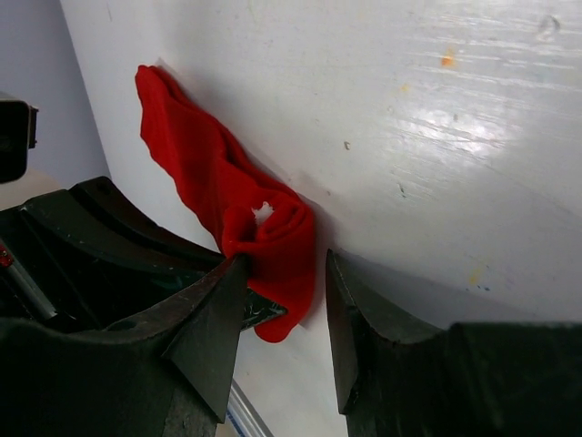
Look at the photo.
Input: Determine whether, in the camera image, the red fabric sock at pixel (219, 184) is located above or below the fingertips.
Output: Above.
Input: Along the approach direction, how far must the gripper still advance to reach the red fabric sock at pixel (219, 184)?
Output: 49 millimeters.
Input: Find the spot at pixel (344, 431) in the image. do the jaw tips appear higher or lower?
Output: Higher.
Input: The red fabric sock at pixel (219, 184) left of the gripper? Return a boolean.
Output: True
